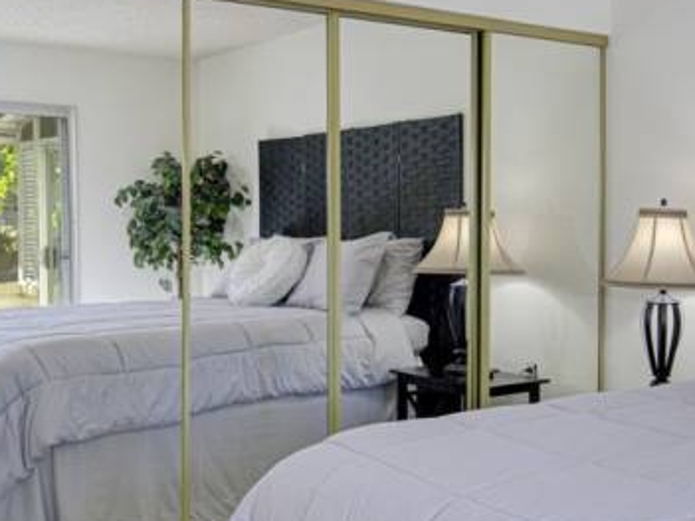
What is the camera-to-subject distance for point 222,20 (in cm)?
331

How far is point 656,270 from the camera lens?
380cm

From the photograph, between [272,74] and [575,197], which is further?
[575,197]

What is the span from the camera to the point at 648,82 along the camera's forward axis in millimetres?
4175

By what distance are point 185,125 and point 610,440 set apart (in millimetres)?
1640

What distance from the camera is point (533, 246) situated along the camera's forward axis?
4.14 m

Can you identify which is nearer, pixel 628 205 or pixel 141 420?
pixel 141 420

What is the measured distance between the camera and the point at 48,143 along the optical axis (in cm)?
309

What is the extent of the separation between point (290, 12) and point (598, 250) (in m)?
1.70

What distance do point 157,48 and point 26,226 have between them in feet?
2.19

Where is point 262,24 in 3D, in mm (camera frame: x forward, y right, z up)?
(3406, -274, 762)

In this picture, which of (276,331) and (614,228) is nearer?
(276,331)

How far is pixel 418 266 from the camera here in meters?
3.87

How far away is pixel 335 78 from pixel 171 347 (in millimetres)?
1056

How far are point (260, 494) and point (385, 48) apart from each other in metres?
1.87

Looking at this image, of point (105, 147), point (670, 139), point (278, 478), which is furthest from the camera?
point (670, 139)

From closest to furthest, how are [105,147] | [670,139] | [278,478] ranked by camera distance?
[278,478] → [105,147] → [670,139]

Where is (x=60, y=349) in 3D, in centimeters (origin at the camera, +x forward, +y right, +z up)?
(312, -83, -26)

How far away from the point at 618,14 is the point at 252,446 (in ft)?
7.57

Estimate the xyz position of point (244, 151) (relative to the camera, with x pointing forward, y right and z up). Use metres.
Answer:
(3.37, -0.33, 0.35)

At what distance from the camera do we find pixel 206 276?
10.9 feet

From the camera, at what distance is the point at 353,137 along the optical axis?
3.62 meters

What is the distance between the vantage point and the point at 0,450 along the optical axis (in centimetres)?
301
